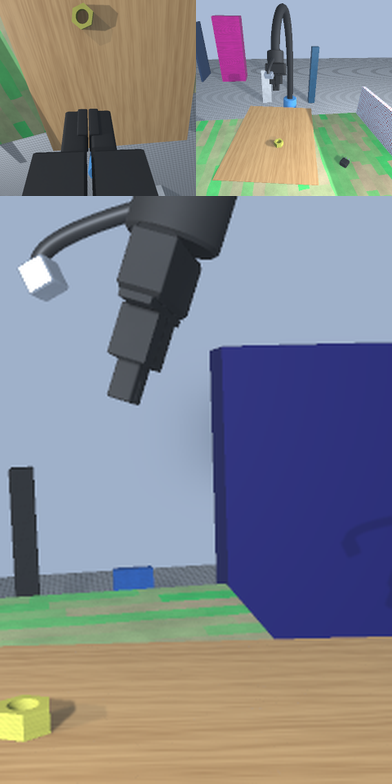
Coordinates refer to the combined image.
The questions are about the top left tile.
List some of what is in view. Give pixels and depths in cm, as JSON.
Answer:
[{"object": "nut", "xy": [76, 13], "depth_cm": 26.3}]

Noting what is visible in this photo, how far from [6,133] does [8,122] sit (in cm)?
4.4

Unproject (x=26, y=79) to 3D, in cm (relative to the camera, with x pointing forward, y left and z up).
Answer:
(34.3, 17.9, 4.5)

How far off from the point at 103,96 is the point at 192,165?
5.560 ft

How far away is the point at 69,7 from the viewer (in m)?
0.275

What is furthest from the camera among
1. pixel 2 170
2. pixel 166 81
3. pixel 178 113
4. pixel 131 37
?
pixel 2 170

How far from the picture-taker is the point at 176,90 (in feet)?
1.132

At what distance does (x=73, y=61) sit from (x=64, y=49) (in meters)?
0.032

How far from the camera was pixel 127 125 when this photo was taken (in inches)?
15.44

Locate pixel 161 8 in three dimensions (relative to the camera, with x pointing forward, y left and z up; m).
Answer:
(0.274, -0.119, 0.171)

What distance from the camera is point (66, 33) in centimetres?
29.6

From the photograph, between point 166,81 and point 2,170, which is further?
point 2,170

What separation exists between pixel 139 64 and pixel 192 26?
0.391 feet

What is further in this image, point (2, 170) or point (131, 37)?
point (2, 170)

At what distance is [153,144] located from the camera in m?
1.440

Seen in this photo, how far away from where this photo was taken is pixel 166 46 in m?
0.303

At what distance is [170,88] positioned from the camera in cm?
34.2

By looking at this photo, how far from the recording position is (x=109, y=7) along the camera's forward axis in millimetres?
274
